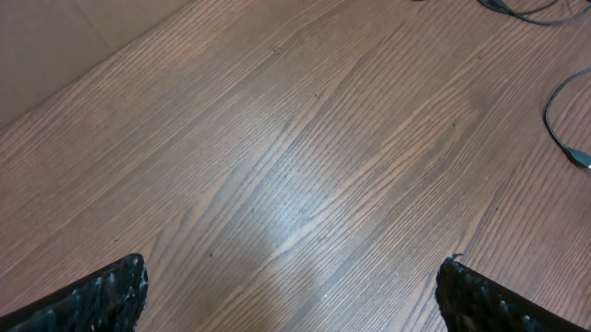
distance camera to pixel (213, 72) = 45.0 cm
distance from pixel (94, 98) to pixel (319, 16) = 36.6 cm
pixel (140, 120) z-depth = 42.3 cm
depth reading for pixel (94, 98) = 42.6 cm
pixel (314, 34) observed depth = 48.0 cm
